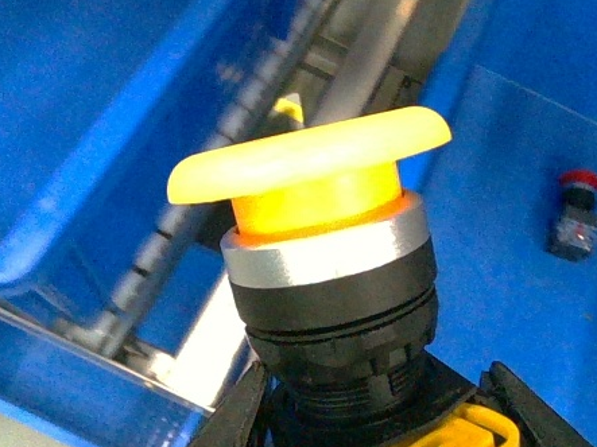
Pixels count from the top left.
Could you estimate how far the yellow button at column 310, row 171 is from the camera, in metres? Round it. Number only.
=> 0.07
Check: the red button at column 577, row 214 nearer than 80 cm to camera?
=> Yes.
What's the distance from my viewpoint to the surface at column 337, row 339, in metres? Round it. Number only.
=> 0.07
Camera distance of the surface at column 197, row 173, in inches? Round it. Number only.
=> 3
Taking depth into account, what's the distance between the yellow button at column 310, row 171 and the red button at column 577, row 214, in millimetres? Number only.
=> 442
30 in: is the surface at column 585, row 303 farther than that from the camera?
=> No.
